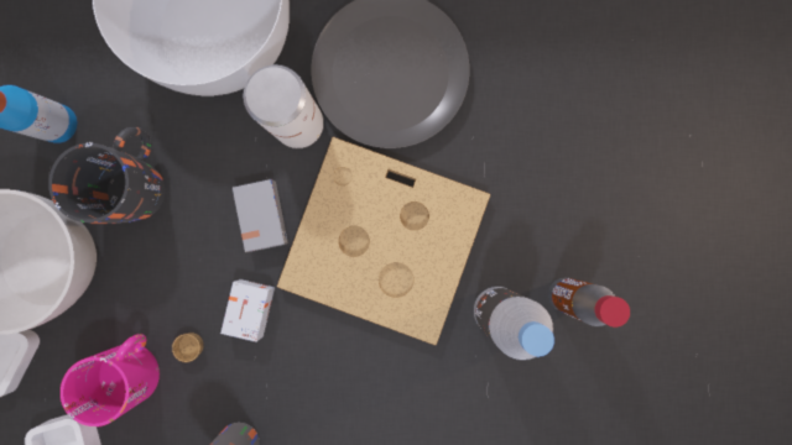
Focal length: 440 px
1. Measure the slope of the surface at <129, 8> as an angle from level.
73°
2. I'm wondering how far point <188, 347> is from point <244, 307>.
10 centimeters
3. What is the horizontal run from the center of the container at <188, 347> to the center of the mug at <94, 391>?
9 centimeters
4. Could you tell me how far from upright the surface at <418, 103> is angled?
90°
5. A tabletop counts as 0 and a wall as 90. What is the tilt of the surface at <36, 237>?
0°
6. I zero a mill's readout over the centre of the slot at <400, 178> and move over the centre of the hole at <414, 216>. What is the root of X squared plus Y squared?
5 centimeters
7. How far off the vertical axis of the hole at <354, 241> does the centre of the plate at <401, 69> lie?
23 centimeters
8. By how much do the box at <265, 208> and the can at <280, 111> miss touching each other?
5 centimeters
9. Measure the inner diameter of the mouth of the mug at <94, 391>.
7 centimeters
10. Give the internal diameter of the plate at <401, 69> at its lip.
20 centimeters
